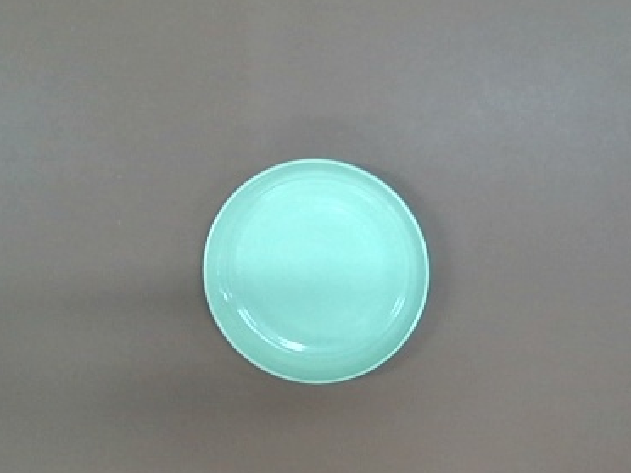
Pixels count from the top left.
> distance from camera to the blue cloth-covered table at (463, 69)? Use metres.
blue cloth-covered table not visible
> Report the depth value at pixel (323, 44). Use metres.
0.584 m
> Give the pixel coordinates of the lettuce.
lettuce not visible
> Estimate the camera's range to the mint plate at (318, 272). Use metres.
0.597 m
